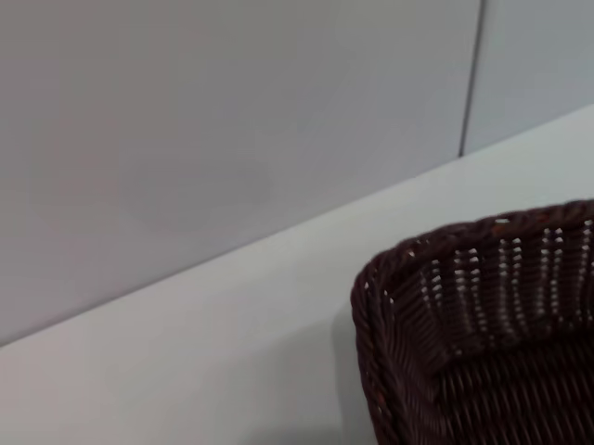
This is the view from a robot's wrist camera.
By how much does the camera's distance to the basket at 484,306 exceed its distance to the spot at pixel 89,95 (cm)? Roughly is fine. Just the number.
5

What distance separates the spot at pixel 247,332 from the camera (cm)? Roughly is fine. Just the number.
43

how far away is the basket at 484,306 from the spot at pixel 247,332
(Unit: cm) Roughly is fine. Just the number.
17

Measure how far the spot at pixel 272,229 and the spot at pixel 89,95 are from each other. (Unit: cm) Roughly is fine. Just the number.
21

